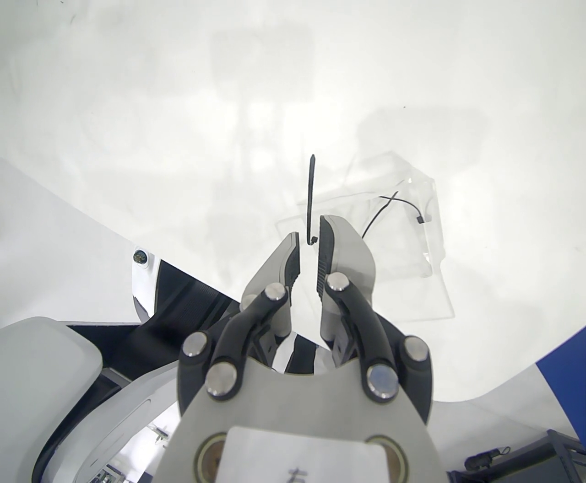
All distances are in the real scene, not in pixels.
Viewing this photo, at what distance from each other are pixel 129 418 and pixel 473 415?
158.9 centimetres

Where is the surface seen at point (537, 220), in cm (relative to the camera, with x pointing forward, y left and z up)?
(13.9, -15.1, 0.7)

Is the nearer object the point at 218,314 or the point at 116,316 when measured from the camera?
the point at 218,314

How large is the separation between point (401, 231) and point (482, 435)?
1808 millimetres

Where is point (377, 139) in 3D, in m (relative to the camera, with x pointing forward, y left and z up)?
(0.141, -0.046, 0.059)

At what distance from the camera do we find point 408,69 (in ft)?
0.405

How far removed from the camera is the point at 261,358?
7.3 centimetres

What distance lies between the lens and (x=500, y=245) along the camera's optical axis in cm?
15.0

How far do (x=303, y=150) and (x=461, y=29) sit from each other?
0.107 metres

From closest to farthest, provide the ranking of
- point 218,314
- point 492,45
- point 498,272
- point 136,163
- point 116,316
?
point 492,45
point 498,272
point 136,163
point 218,314
point 116,316

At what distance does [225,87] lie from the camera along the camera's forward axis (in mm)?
148

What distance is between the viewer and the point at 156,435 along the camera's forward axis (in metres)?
2.093

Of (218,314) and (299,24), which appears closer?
(299,24)

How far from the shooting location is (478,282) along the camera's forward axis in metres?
0.165

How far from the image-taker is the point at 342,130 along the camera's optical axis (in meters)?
0.143

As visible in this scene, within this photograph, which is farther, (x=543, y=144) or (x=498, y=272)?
(x=498, y=272)

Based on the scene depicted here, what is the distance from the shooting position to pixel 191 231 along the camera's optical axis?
0.206 metres

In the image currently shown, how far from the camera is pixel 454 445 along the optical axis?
1229mm

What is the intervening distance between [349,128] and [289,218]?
0.078 metres

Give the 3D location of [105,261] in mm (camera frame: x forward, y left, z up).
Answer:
(1205, 1193, -184)

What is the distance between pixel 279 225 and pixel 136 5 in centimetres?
19.4

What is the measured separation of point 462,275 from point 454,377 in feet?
0.404

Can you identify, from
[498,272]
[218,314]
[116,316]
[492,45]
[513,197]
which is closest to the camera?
[492,45]
